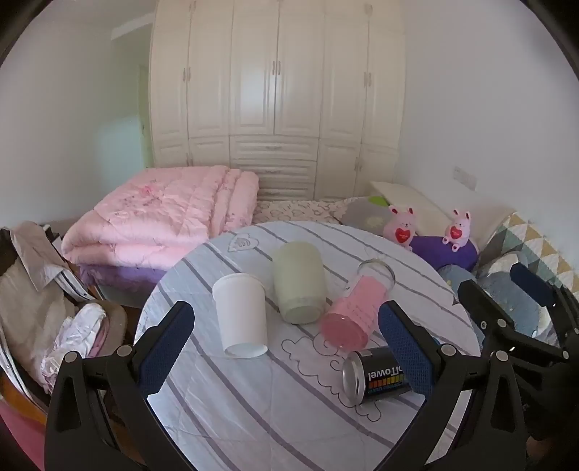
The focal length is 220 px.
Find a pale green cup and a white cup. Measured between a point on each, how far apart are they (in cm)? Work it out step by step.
Pale green cup: at (298, 283), depth ≈ 28.3 cm
White cup: at (240, 315), depth ≈ 24.1 cm
Offset in the image plane ≈ 7.5 cm
Depth offset = 28.3 − 24.1 = 4.2 cm
Straight-line distance = √(offset in the image plane² + depth offset²) = √(7.5² + 4.2²) = 8.6 cm
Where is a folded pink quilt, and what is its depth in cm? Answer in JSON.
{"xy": [163, 217], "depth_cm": 84.7}
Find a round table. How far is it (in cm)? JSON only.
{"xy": [253, 416], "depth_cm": 17.9}
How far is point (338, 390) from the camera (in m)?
0.209
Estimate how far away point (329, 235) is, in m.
0.492
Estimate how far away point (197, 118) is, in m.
1.670
